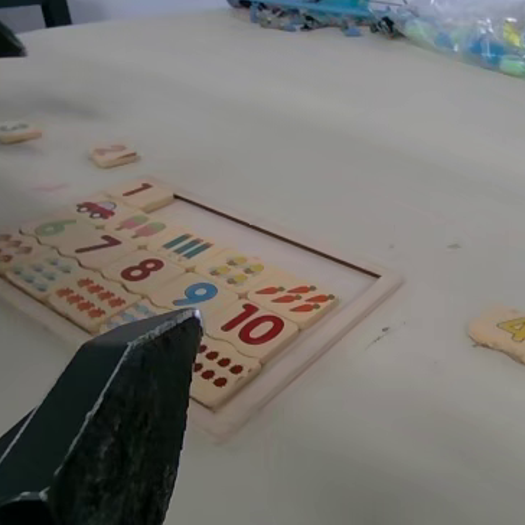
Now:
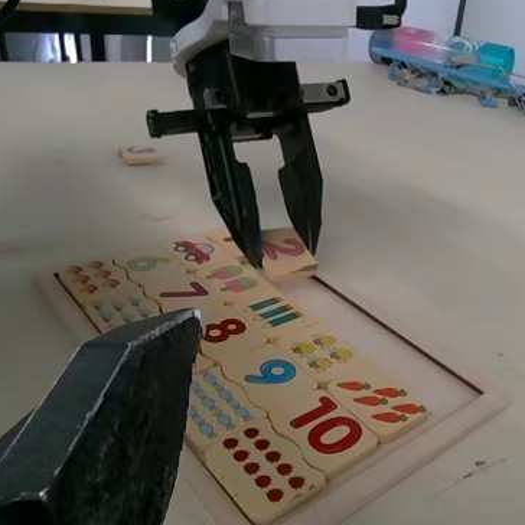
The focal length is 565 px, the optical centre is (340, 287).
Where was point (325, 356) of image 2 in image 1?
[240, 273]
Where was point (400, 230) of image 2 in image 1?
[287, 159]
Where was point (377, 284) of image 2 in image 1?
[275, 208]
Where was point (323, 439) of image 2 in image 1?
[252, 334]
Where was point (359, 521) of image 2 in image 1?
[295, 388]
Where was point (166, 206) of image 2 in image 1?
[58, 175]
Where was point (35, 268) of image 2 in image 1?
out of view
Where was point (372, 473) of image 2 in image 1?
[299, 352]
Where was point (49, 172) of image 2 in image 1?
out of view
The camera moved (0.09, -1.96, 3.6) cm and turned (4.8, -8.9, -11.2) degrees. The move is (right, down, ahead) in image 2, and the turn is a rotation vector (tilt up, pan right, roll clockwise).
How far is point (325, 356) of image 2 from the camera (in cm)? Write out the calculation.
In image 1: (240, 273)
Lens distortion: small
Without the rotation = (240, 273) rotated by (-4.8, 8.9, 11.2) degrees = (328, 310)
Shift in y = 310 - 356 = -46 px
Pixels from centre = 310 - 287 = 23 px
Depth = (focal length * move down - pixels from centre * move ahead) / shift = (565 * (-1.96) - 23 * 3.6) / (-46) = (-1107.4 - 82.8) / (-46) = -1190.2 / (-46) = 25.9 cm
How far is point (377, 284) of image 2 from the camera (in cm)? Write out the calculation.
In image 1: (275, 208)
Lens distortion: small
Without the rotation = (275, 208) rotated by (-4.8, 8.9, 11.2) degrees = (375, 253)
Shift in y = 253 - 284 = -31 px
Pixels from centre = 253 - 287 = -34 px
Depth = (focal length * move down - pixels from centre * move ahead) / shift = (565 * (-1.96) - (-34) * 3.6) / (-31) = (-1107.4 - (-122.4)) / (-31) = -985 / (-31) = 31.8 cm
